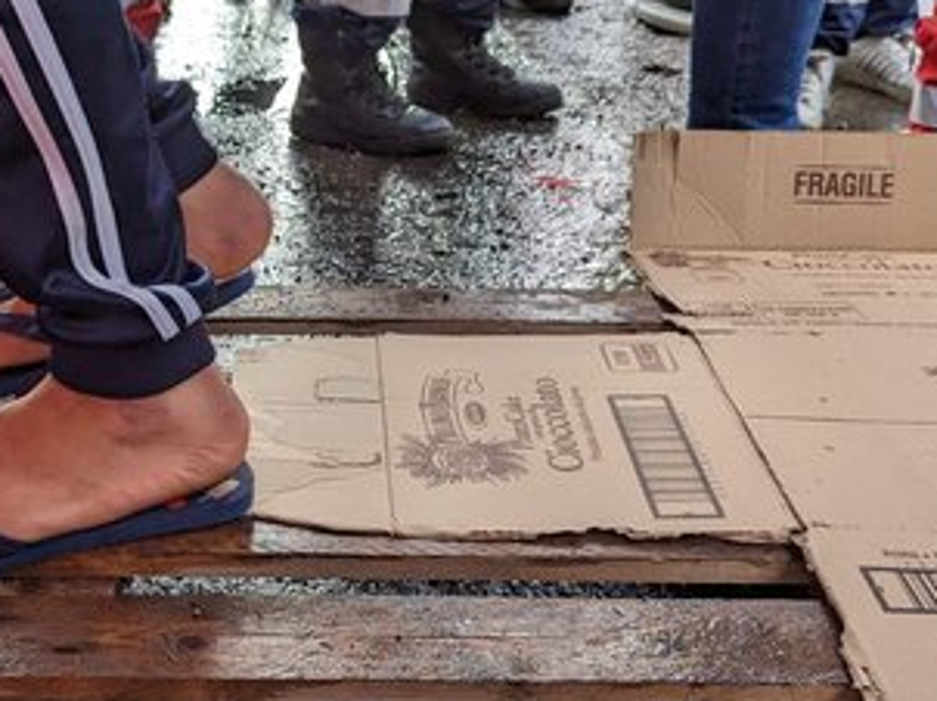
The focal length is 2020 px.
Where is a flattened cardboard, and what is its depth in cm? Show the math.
Pixel: (504, 435)
Edge pixels: (255, 423), (758, 454)
Size in the image = sqrt((758 - 255)^2 + (454 - 423)^2) = 504 px
Actual size ≈ 35.6 cm
Depth = focal length * actual size / size in the image = 2020 * 35.6 / 504 = 142.7 cm
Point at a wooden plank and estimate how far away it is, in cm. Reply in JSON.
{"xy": [383, 646], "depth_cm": 119.4}
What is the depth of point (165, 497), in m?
1.287
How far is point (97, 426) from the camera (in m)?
1.280
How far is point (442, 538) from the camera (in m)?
1.306
